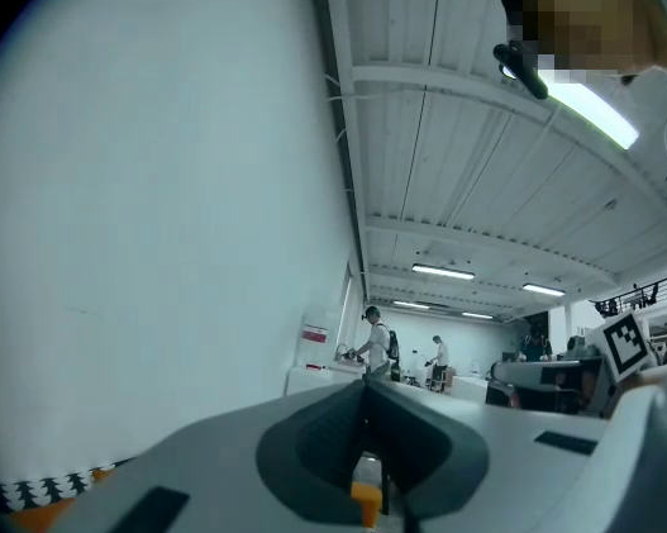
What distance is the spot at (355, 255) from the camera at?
373 centimetres
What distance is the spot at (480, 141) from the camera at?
133 centimetres
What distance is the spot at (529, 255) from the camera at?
216 centimetres
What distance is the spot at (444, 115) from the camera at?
127 centimetres
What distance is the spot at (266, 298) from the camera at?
98 centimetres
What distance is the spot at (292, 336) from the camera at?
130 centimetres
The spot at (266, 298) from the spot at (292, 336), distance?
47 centimetres
